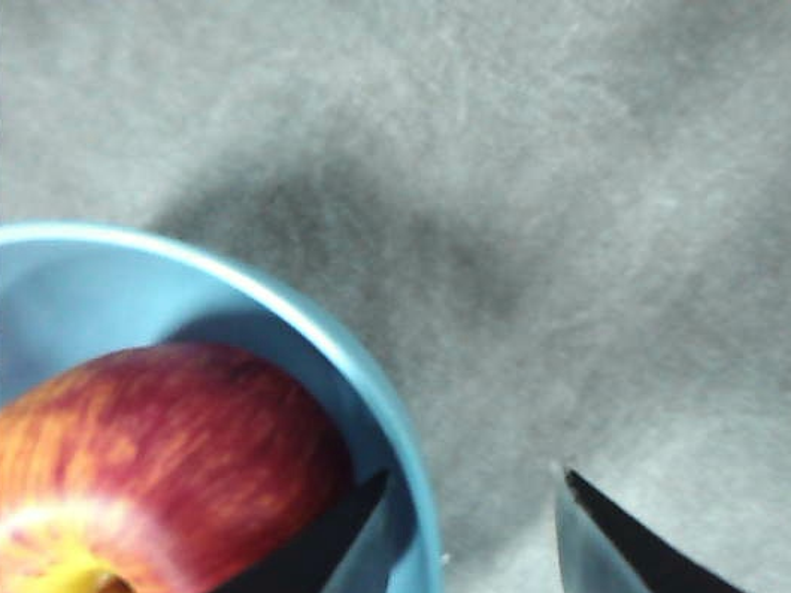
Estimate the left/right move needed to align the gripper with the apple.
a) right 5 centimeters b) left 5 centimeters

b

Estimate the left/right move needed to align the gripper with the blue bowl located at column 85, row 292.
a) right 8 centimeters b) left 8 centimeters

b

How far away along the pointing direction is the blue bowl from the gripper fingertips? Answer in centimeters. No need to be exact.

2 centimeters

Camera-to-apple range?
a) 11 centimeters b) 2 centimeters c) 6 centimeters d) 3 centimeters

a

